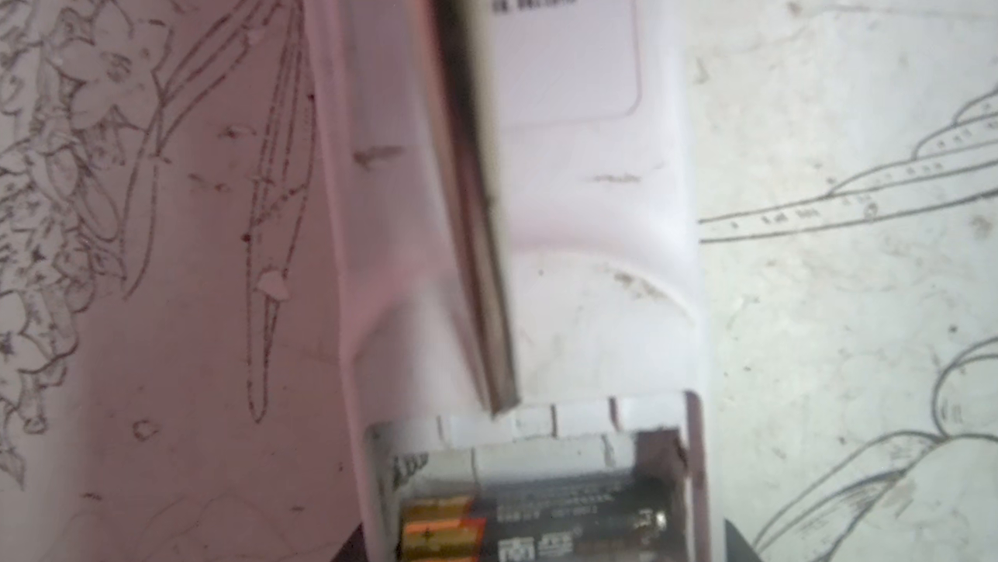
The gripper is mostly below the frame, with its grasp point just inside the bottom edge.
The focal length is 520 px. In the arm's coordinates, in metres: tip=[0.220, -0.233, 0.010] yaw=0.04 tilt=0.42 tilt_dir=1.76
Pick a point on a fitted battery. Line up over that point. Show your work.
Fitted battery: pixel (582, 516)
Going straight down, the gripper lands at: (540, 554)
Offset right in the picture: about 0.007 m
Offset up in the picture: about 0.012 m
Picture right, in the arm's axes = (cos(yaw), sin(yaw)) = (cos(0.04), sin(0.04)) = (0.999, 0.040)
Picture up, in the arm's axes = (-sin(yaw), cos(yaw)) = (-0.040, 0.999)
Move = offset right * picture right + offset up * picture up = 0.007 * (0.999, 0.040) + 0.012 * (-0.040, 0.999) = (0.007, 0.012) m
Goal = tip + move = (0.220, -0.233) + (0.007, 0.012) = (0.227, -0.221) m
Distance to move = sqrt(0.007^2 + 0.012^2) = 0.014 m
Lined up to begin with (within 0.02 m)? 0.014 < 0.02, so yes
